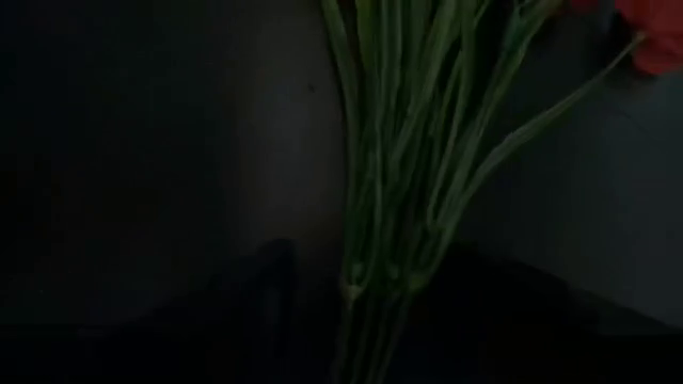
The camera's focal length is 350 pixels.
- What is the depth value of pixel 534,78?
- Relative to the camera, pixel 534,78 sits at a depth of 12.1 cm.
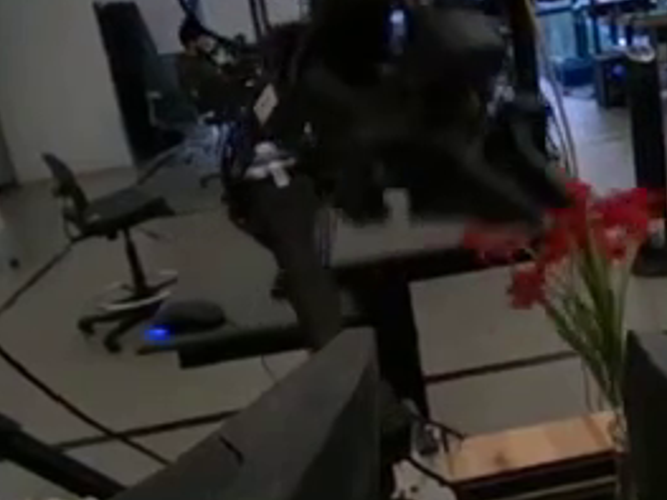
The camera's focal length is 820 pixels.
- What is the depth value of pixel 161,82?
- Relative to the camera, pixel 161,82 sits at a depth of 608.5 cm.
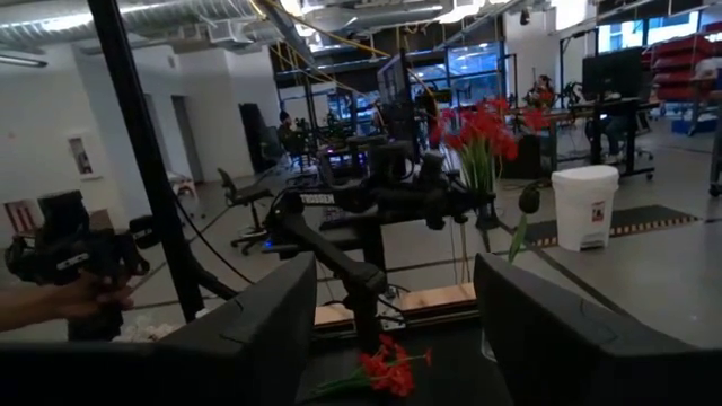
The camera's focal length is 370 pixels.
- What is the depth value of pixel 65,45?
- Relative to the camera, pixel 65,45 sits at a depth of 460.6 cm.
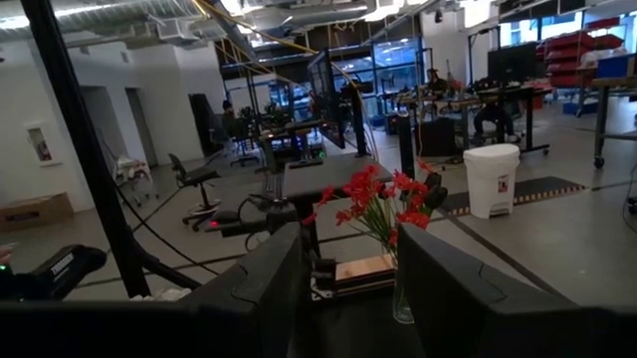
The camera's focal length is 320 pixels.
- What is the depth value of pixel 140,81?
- Relative to the camera, pixel 140,81 sits at a depth of 586.7 cm.
